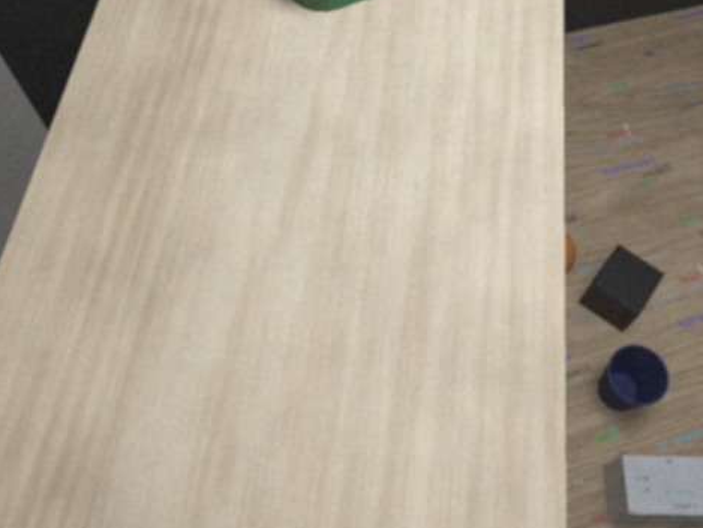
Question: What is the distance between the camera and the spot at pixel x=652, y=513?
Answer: 822 millimeters

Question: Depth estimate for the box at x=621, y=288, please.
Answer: 940 millimeters

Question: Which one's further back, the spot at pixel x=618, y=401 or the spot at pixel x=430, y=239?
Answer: the spot at pixel x=618, y=401

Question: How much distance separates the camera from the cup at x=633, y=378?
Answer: 952 millimeters

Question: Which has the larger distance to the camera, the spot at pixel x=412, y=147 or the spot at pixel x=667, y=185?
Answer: the spot at pixel x=667, y=185

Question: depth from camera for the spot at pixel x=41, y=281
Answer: 329 millimeters

